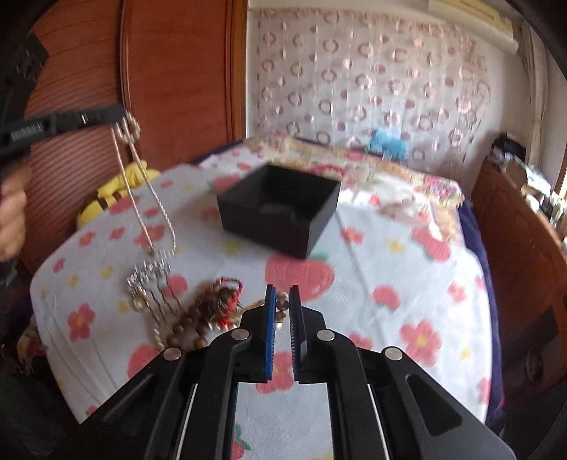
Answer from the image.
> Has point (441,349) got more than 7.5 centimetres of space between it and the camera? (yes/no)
Yes
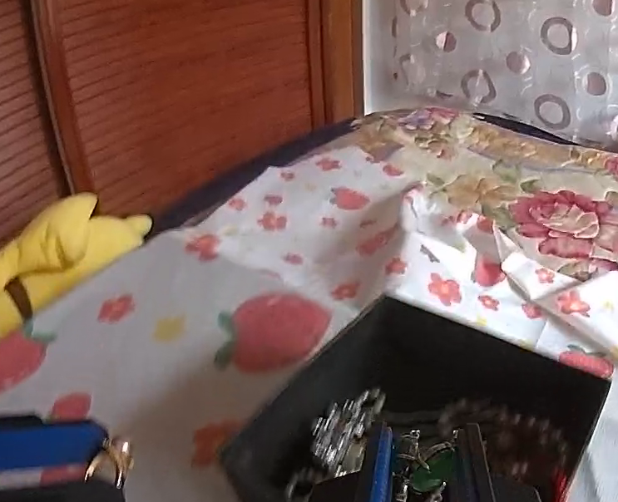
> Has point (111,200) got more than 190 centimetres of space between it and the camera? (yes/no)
No
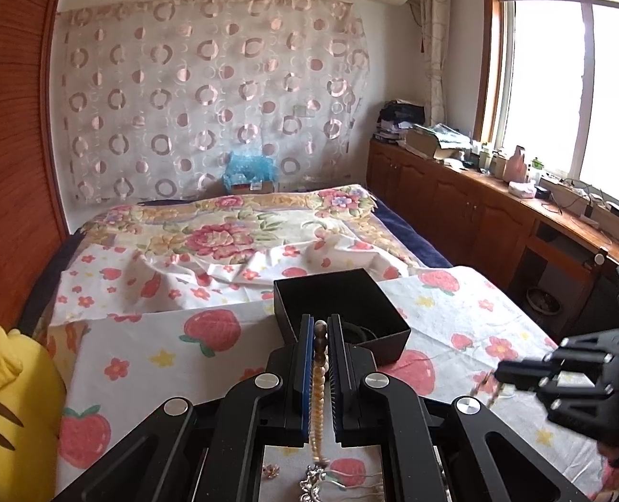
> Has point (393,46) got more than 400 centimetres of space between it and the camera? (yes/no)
No
